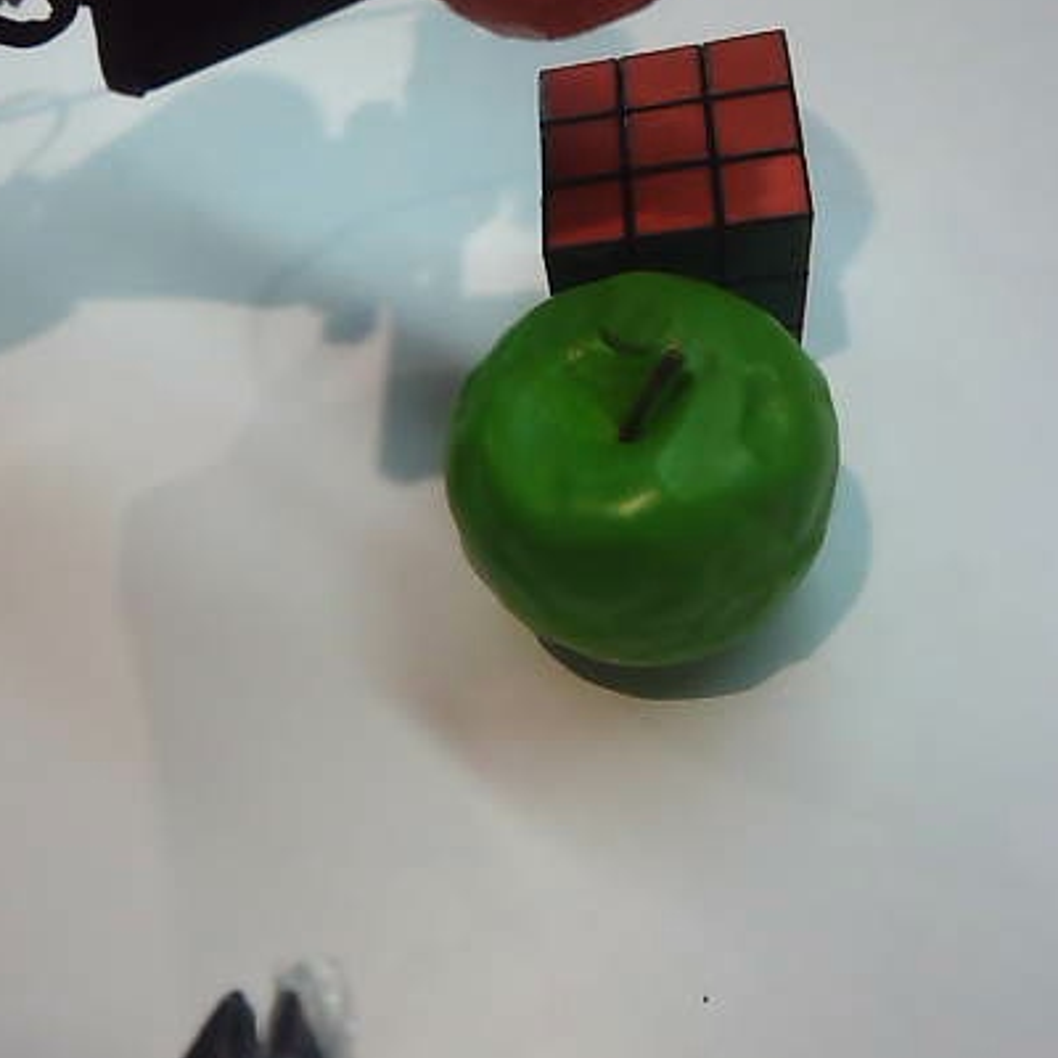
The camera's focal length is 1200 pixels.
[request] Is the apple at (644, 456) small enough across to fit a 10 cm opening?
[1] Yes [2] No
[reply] [1]
